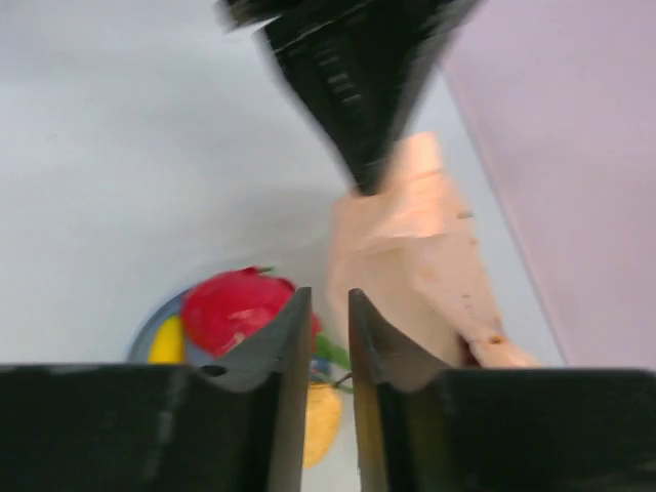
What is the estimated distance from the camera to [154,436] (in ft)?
0.10

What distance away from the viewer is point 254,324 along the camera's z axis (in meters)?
0.32

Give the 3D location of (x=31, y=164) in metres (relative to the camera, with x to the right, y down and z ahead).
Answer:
(-0.270, -0.076, 0.354)

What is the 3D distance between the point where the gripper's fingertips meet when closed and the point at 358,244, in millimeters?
62

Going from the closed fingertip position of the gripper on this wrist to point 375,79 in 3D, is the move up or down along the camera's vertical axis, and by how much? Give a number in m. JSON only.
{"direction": "up", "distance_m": 0.083}

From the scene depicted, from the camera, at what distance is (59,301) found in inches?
13.28

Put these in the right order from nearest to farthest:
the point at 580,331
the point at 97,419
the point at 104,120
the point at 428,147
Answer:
the point at 97,419
the point at 428,147
the point at 104,120
the point at 580,331

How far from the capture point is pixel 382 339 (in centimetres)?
9.4

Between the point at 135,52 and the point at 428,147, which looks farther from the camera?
the point at 135,52

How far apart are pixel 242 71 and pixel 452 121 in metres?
0.37

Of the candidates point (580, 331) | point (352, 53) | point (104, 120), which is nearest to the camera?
point (352, 53)

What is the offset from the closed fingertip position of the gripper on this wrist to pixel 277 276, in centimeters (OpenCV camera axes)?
(-6.0, 1.3, 29.2)

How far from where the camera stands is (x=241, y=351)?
8.7 cm

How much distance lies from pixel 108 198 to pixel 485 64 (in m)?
0.61

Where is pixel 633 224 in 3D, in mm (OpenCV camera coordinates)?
(422, -34, 555)

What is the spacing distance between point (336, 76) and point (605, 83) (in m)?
0.55

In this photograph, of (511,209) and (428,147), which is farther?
(511,209)

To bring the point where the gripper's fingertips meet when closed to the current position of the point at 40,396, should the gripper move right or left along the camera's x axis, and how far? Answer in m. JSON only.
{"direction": "left", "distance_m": 0.023}

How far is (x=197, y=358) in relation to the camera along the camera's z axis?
13.70 inches

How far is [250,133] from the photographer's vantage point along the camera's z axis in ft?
1.56

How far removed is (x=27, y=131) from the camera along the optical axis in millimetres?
360

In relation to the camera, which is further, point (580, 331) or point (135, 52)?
point (580, 331)

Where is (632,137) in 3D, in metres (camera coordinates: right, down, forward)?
(0.402, -0.149, 0.531)

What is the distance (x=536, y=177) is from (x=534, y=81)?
148 mm

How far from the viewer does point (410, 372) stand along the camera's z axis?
0.07 m

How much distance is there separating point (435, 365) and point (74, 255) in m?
0.37

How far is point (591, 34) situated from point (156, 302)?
64.3cm
